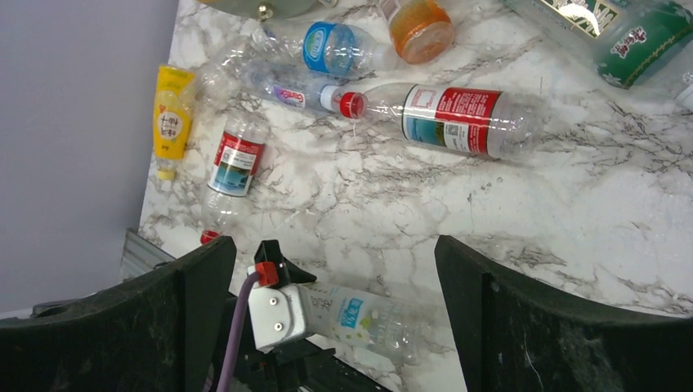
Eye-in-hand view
1. Should an alarm that triggers when the bottle seen at (422,32) is left of the gripper in the camera view stay silent?
yes
2. If I nudge the bottle seen at (422,32) horizontally to increase its separation from the gripper, does it move right or left?
right
